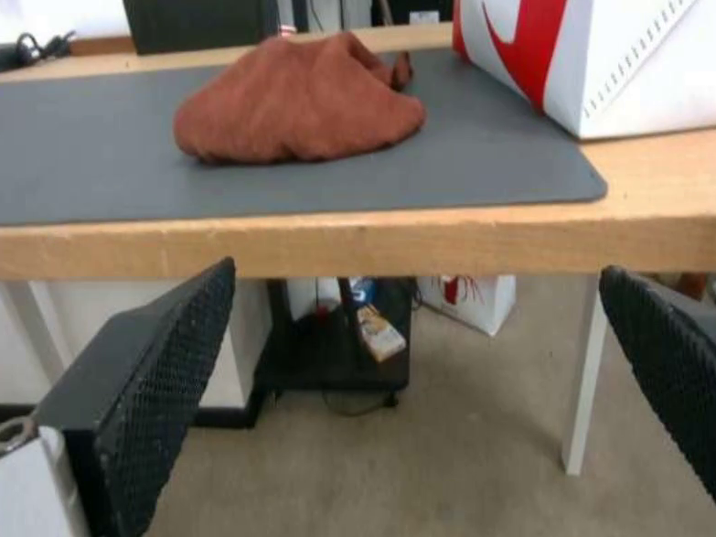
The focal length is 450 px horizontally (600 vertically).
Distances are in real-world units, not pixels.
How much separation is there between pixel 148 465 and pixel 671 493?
3.768ft

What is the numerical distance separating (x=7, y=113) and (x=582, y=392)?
98.5cm

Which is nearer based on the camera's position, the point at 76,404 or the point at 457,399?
the point at 76,404

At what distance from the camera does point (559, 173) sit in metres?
0.223

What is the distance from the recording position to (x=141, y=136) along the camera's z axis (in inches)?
13.69

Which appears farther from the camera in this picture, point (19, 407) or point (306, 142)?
point (19, 407)

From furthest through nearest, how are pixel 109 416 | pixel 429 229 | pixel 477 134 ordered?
pixel 477 134 > pixel 429 229 > pixel 109 416

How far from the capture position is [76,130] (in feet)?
1.246

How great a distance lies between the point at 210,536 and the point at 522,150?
986 mm

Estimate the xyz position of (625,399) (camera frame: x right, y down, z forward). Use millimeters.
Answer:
(688, 252, 1104)

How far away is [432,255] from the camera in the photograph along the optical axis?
20.6 cm

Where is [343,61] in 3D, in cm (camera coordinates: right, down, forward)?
(-0.9, -10.3, 29.4)

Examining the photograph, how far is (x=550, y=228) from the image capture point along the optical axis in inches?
7.59

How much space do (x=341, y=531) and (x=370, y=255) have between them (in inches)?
34.22

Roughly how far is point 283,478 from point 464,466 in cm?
42.8

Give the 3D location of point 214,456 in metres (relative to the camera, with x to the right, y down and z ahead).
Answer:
(-0.362, 0.360, 1.149)

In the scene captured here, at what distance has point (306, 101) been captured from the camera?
0.277 meters

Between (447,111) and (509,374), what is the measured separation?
1002mm

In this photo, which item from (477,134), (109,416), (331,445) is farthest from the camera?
(331,445)

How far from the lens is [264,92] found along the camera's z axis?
0.283 m

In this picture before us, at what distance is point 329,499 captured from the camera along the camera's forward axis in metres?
1.019

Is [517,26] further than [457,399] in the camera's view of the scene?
No

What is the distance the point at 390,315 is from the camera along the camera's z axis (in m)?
1.315
